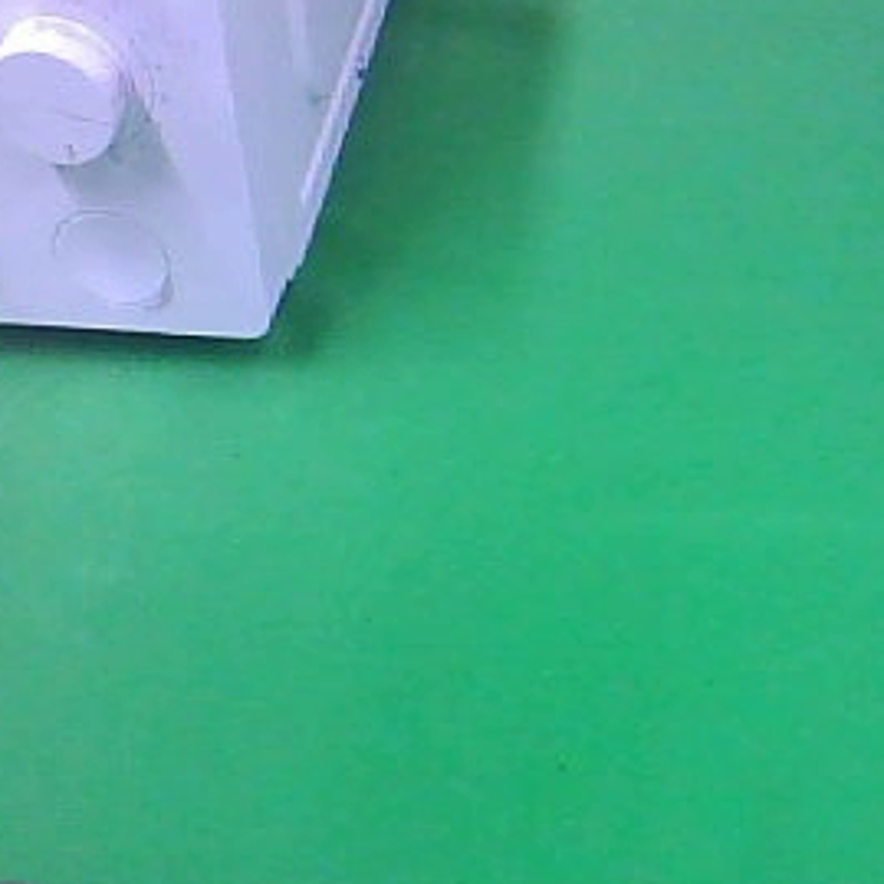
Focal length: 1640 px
What's the grasp width for the round button at column 106, row 251?
A: 4.9 cm
B: 3.3 cm
B
camera to the round button at column 106, row 251 distance pls
A: 146.2 cm
B: 29.3 cm
C: 85.6 cm
D: 50.0 cm
D
How far does the camera sit from the round dial at column 64, row 100?
A: 44.6 cm
B: 26.9 cm
A
